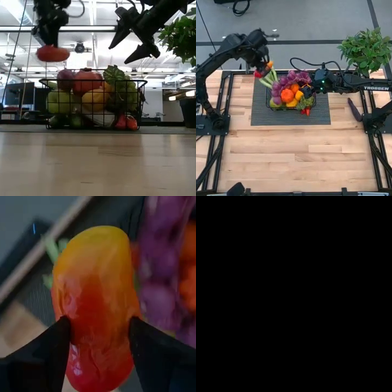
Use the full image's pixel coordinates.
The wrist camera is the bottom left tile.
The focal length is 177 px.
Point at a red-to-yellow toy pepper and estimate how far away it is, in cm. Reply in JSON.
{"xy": [94, 299], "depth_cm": 10.0}
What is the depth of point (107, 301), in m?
0.101
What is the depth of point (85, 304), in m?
0.101
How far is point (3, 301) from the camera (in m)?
0.364
